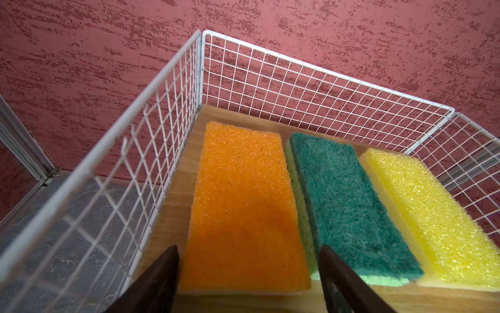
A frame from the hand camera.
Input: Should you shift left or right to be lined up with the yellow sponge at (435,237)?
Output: Should be right.
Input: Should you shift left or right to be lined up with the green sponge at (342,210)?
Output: Should be right.
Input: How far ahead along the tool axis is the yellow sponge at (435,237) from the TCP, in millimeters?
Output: Close to 29 mm.
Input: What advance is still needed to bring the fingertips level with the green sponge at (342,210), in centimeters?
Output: The green sponge at (342,210) is 3.4 cm ahead.
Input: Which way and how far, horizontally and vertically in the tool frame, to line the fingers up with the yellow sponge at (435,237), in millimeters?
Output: It's 142 mm to the right and 23 mm down.
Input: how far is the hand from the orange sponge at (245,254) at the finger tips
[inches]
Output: Approximately 0.3 in.
